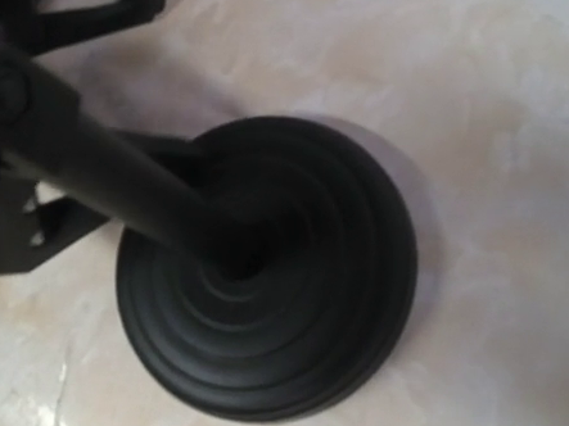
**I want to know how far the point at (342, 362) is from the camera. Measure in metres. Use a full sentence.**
The range from the camera to the point at (342, 362) is 0.206m.

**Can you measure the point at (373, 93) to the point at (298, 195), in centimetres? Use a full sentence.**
Between the point at (373, 93) and the point at (298, 195), the distance is 5.3cm.

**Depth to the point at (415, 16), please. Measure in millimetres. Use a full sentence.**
The estimated depth of the point at (415, 16) from the camera is 251mm.

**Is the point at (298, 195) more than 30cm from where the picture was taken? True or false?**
false

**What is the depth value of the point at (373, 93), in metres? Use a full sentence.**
The point at (373, 93) sits 0.247m from the camera.

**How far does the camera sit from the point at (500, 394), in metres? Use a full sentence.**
From where the picture was taken, the point at (500, 394) is about 0.200m away.

